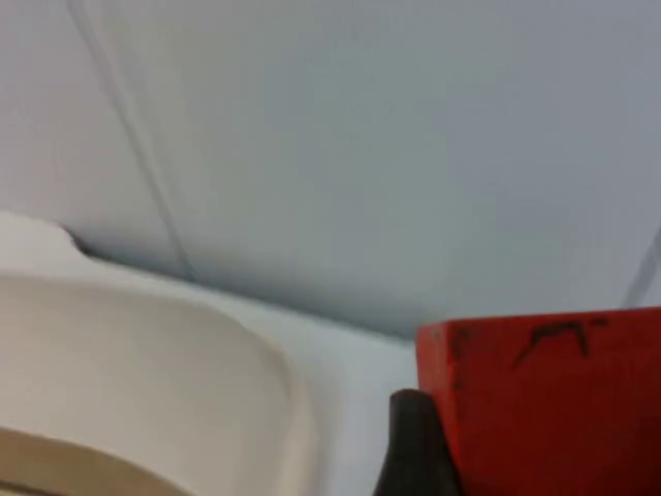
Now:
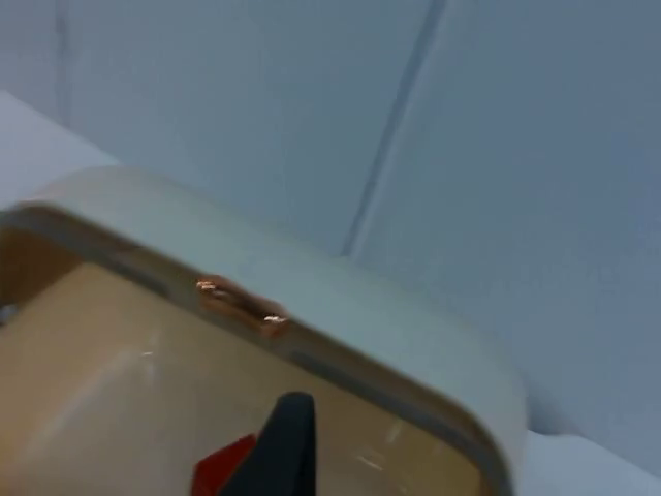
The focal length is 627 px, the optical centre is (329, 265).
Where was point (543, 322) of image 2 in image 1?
[358, 217]
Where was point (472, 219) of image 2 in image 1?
[234, 135]
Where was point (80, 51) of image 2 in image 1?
out of view
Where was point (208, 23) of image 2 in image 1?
out of view
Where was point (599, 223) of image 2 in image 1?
[344, 101]
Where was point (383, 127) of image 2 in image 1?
[96, 64]
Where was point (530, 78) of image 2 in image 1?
out of view
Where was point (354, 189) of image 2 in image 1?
[118, 138]
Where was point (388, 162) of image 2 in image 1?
[126, 100]
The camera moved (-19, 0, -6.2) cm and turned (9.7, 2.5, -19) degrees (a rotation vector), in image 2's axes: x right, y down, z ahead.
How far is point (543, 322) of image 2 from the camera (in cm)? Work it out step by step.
Match in image 1: (358, 217)
Lens distortion: small
With the camera's turn undone = (358, 217) rotated by (-9.7, -2.5, 19) degrees = (328, 329)
Parallax in x = 328 - 543 = -215 px
Pixels from centre = 328 - 329 = -1 px
Depth = (focal length × move right - pixels from centre × move ahead) / parallax = (627 × (-19) - (-1) × (-6.2)) / (-215) = (-11913 - 6.2) / (-215) = -11919.2 / (-215) = 55.4 cm
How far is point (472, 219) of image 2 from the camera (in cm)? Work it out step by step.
Match in image 1: (234, 135)
Lens distortion: small
With the camera's turn undone = (234, 135) rotated by (-9.7, -2.5, 19) degrees = (238, 213)
Parallax in x = 238 - 472 = -234 px
Pixels from centre = 238 - 329 = -91 px
Depth = (focal length × move right - pixels from centre × move ahead) / parallax = (627 × (-19) - (-91) × (-6.2)) / (-234) = (-11913 - 564.2) / (-234) = -12477.2 / (-234) = 53.3 cm
